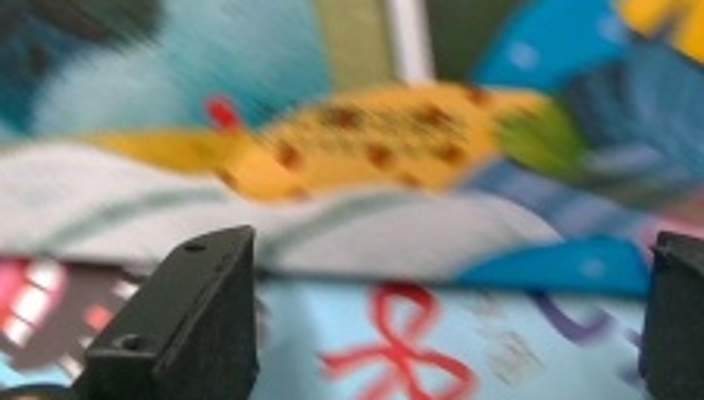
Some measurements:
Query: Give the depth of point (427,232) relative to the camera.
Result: 11.9 cm.
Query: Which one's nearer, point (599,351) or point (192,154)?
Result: Point (599,351).
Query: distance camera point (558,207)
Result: 11.8 cm.
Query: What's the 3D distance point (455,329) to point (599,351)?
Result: 2.3 cm.
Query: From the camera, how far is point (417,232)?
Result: 11.9 cm.
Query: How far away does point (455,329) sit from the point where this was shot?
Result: 10.9 cm.
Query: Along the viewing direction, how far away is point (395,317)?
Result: 11.1 cm.
